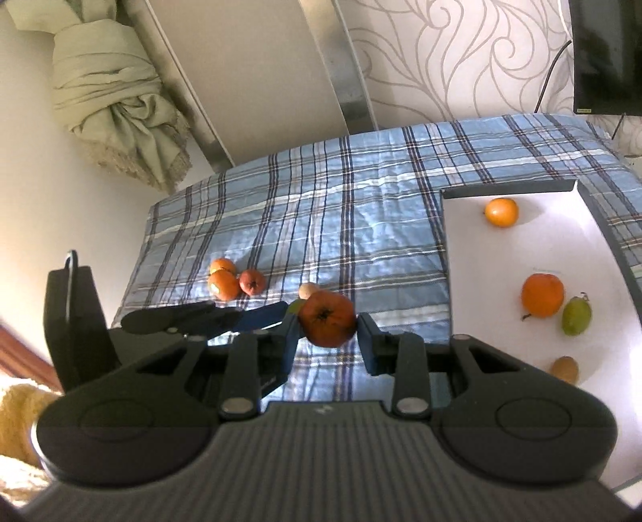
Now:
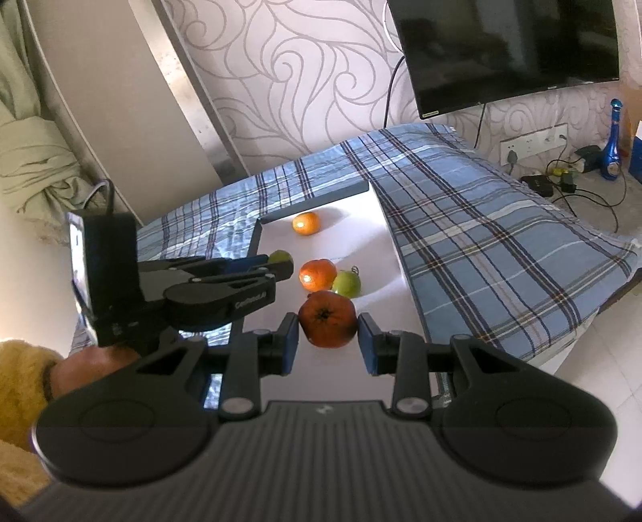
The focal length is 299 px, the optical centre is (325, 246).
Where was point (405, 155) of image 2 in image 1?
[583, 155]
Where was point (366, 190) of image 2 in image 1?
[569, 190]
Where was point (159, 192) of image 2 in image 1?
[261, 126]
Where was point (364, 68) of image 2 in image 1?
[524, 39]
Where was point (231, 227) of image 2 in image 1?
[376, 188]
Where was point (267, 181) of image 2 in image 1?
[419, 139]
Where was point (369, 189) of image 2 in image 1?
[573, 189]
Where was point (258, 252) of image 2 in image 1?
[443, 233]
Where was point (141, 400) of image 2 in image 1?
on the gripper
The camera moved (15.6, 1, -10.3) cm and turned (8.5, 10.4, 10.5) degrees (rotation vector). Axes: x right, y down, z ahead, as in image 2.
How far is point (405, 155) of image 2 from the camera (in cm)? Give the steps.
Same point in image 1: (583, 155)
Lens distortion: too large to triangulate
Estimated depth ~ 48.8 cm
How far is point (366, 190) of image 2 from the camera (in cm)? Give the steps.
Same point in image 1: (569, 190)
Lens distortion: too large to triangulate
Estimated depth ~ 40.2 cm
